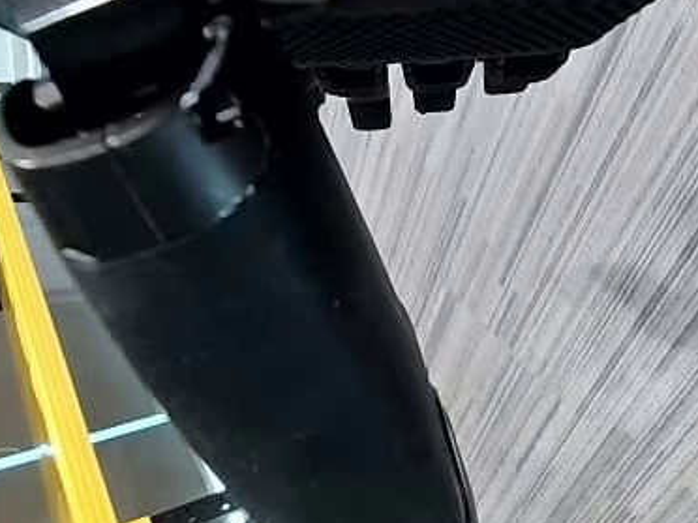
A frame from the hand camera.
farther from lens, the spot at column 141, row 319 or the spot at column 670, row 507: spot at column 670, row 507
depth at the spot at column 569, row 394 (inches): 31
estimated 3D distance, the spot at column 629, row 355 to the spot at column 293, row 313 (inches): 29
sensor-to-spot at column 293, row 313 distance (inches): 3
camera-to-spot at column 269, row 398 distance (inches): 3
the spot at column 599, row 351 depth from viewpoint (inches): 29
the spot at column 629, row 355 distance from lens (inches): 28
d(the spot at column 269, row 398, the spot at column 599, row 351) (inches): 30
